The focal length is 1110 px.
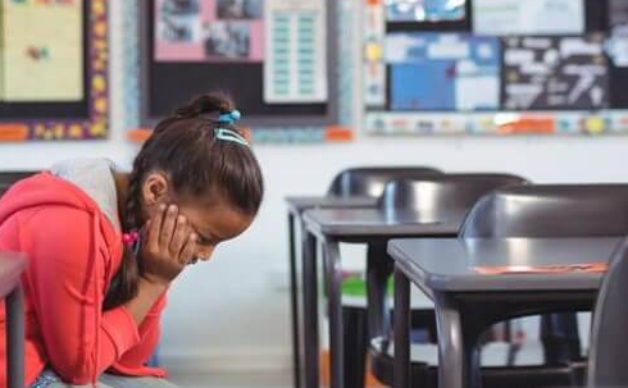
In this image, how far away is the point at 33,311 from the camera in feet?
4.91

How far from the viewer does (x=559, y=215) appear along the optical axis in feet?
6.04

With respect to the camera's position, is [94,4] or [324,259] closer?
[324,259]

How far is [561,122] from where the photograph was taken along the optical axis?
4221mm

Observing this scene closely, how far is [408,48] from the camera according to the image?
13.7ft

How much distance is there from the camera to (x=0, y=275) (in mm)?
1210

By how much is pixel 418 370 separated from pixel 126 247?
0.65 metres

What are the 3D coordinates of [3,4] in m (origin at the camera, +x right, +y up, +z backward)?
(-1.15, 0.70, -4.03)

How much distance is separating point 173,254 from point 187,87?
2.59 m

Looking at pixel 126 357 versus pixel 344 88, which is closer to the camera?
pixel 126 357

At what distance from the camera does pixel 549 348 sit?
2.29 m

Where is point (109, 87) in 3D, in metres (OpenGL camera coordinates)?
(-0.77, 0.40, -4.10)

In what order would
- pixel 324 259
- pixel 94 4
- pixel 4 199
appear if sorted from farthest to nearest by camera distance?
pixel 94 4 → pixel 324 259 → pixel 4 199

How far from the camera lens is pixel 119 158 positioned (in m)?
4.09

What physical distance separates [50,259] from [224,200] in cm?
27

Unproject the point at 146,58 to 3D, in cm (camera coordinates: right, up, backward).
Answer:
(-63, 51, -410)

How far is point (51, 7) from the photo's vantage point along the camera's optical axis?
4.04 metres

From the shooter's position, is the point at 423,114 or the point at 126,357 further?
the point at 423,114

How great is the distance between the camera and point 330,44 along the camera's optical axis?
4.13m

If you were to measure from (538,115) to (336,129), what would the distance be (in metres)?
0.76

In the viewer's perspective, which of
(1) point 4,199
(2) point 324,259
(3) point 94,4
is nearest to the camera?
(1) point 4,199

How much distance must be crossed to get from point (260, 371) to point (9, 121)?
1331mm

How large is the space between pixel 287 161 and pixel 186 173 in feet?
8.58
